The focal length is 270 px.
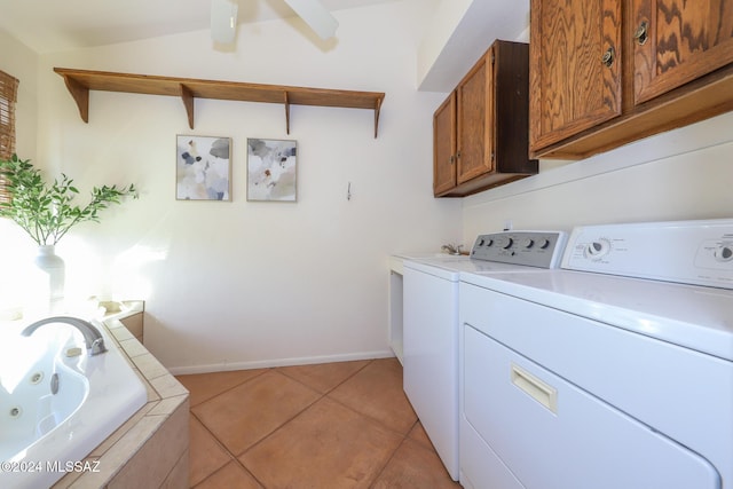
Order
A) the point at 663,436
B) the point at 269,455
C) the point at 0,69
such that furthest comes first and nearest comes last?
the point at 0,69
the point at 269,455
the point at 663,436

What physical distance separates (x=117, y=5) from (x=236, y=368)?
2552mm

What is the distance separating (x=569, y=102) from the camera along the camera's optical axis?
937mm

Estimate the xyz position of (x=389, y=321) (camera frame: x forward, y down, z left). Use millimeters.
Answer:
(2162, 624, -191)

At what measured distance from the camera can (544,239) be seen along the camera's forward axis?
1.21 metres

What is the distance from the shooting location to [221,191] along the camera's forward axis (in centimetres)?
201

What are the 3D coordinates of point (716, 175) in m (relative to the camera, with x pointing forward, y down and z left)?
(0.80, -0.21, -1.05)

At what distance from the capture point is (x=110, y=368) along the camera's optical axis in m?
0.97

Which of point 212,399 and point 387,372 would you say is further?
point 387,372

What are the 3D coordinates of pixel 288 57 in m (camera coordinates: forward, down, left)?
(2.09, -1.47, 0.62)

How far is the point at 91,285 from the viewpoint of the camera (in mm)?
1911

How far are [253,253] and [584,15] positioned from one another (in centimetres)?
217

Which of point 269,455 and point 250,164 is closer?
point 269,455

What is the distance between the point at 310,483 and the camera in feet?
3.65

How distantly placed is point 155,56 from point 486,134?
241 centimetres

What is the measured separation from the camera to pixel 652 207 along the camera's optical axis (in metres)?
0.96

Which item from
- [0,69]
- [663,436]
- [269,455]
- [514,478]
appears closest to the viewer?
[663,436]

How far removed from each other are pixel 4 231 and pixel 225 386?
169cm

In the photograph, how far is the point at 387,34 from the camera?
2.19 metres

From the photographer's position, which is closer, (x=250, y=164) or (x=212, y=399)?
(x=212, y=399)

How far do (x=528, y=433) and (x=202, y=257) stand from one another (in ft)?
7.14

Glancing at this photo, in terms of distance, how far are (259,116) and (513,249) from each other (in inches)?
79.1

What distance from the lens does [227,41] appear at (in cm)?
169
